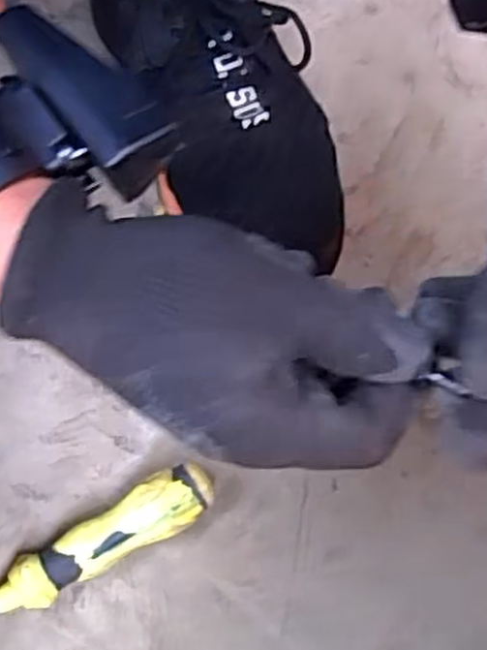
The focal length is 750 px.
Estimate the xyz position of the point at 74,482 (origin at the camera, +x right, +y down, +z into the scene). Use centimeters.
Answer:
(-9.2, 8.6, 40.0)

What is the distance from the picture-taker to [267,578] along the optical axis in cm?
39.0

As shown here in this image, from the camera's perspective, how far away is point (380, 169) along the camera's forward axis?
49.1 centimetres

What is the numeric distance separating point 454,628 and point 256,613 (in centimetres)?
10.2

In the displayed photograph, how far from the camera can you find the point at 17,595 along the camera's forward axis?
0.357 metres

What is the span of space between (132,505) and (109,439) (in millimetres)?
51

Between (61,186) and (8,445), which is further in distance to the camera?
(8,445)

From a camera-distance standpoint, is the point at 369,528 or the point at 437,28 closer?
the point at 369,528

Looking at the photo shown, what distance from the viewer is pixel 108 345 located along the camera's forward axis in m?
0.221

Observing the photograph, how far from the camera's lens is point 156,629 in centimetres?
37.5

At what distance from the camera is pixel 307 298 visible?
9.20 inches

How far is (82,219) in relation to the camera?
223 millimetres

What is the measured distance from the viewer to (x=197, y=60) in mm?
404

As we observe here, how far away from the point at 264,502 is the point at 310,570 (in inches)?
1.67

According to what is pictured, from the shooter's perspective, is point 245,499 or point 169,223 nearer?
point 169,223

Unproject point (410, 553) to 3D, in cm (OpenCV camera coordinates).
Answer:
(8.9, 12.3, 40.1)

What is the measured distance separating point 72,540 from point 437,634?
0.632 ft

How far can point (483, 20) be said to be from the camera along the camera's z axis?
0.944 ft

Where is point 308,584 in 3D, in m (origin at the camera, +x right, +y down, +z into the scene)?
(0.034, 0.137, 0.391)

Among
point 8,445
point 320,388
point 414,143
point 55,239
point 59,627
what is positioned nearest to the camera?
point 55,239

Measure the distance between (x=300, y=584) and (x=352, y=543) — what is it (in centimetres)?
3.6

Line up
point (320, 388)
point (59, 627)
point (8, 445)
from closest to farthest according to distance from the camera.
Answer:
1. point (320, 388)
2. point (59, 627)
3. point (8, 445)

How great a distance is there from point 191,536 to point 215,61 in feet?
0.826
